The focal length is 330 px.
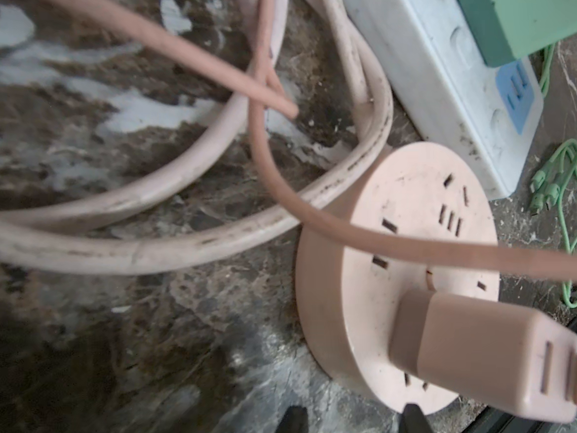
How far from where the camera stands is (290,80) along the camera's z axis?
0.424ft

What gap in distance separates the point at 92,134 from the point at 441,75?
12.4cm

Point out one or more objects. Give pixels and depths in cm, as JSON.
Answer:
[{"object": "pink charger", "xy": [487, 356], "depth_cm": 7.8}, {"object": "round socket", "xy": [414, 186], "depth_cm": 11.8}]

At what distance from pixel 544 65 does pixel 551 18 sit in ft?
0.563

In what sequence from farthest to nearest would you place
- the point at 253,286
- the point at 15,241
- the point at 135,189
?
the point at 253,286 > the point at 135,189 > the point at 15,241

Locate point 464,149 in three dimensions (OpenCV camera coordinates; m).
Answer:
(0.085, -0.031, 0.150)

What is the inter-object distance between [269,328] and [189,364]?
0.027 meters

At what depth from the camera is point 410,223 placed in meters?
0.116

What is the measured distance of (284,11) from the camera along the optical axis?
0.379 ft

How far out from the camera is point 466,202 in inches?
5.32

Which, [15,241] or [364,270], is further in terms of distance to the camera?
[364,270]

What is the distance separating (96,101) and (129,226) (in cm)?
3.1

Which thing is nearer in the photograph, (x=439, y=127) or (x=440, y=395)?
(x=440, y=395)

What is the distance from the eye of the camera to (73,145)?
9.7 centimetres

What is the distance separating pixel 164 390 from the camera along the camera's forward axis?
0.102m

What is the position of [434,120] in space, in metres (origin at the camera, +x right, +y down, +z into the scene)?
(0.069, -0.042, 0.149)

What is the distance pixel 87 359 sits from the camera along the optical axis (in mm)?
94

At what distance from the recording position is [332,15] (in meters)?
0.122
